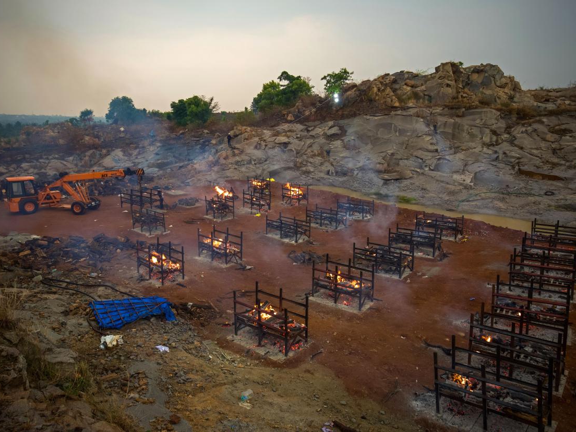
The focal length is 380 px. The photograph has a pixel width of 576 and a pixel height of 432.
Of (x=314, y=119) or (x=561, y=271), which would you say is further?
(x=314, y=119)

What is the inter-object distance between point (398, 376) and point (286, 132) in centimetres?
4021

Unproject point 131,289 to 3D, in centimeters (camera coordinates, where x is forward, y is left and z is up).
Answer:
(1624, 660, -309)

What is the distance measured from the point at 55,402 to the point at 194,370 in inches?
176

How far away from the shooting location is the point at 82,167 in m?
45.9

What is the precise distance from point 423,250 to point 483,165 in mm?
18485

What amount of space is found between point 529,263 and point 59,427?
2069 centimetres

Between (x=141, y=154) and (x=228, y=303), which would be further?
(x=141, y=154)

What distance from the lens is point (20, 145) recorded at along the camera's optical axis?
158 feet

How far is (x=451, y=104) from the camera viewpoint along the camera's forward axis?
41.8 m

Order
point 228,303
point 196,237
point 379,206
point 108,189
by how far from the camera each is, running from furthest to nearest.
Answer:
point 108,189, point 379,206, point 196,237, point 228,303

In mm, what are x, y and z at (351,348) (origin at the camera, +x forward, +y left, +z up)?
(12152, -2051, -4263)

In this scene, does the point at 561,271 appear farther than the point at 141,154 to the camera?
No

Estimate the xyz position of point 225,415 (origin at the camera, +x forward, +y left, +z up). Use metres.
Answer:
(8.35, 1.36, -4.36)

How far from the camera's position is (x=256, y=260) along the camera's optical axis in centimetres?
2026

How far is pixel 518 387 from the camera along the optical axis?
8.20 metres

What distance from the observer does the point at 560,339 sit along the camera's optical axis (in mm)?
8876

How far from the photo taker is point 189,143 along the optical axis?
169 feet

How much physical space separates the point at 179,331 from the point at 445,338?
8893 mm

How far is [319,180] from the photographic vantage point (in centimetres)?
3981

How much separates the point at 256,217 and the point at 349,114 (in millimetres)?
24674

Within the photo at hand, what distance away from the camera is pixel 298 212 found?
30.4 metres

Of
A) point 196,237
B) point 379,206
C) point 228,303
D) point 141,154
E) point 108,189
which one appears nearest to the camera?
point 228,303
